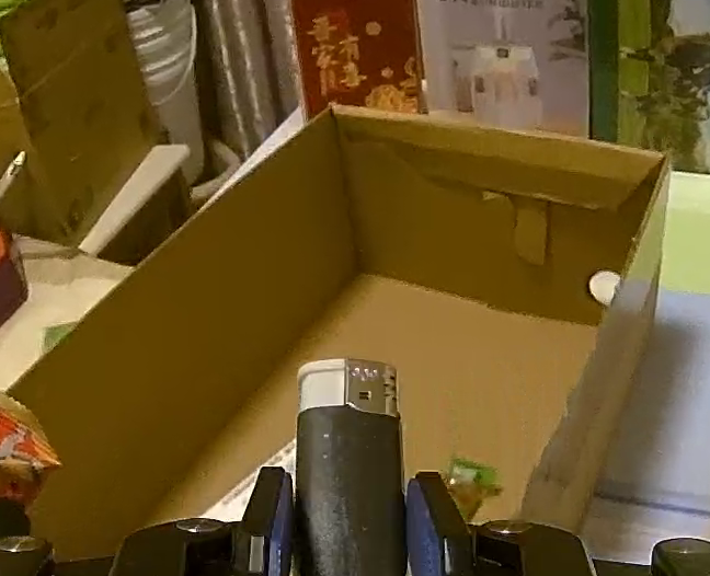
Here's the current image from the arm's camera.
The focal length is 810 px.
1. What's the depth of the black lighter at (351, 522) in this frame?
13.0 cm
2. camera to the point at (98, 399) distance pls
36.8 cm
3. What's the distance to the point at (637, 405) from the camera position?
44.2 cm
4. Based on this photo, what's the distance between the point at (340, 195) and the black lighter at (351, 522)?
40.7 cm
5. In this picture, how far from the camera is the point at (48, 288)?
109.9 cm
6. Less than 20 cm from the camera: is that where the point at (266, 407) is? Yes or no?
no
